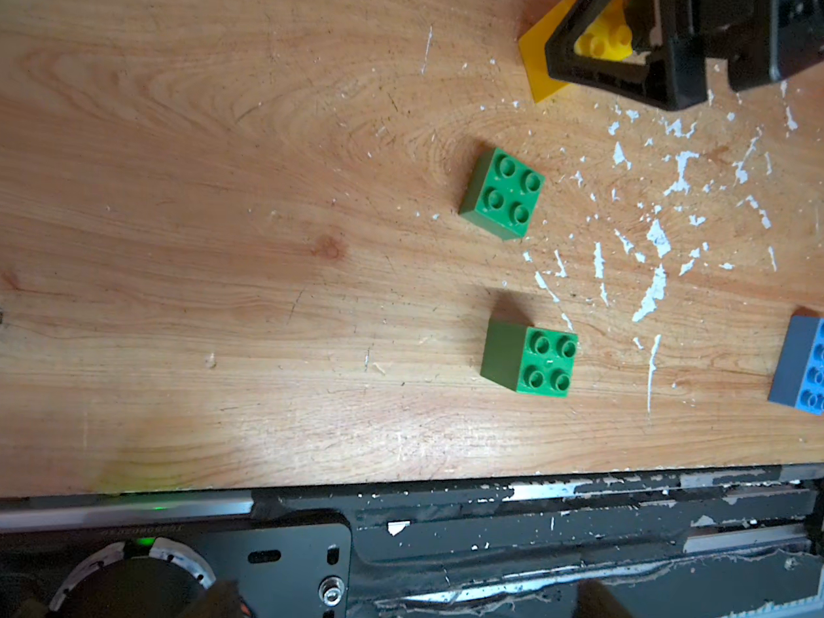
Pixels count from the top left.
If you push the blue brick at column 805, row 378 sideways from its right side, as seen from the camera, does it move toward the gripper or away from the gripper?
(A) toward the gripper
(B) away from the gripper
Answer: A
If this photo were rotated 180 degrees, would the blue brick at column 805, row 378 end up left of centre?
(A) no
(B) yes
Answer: B
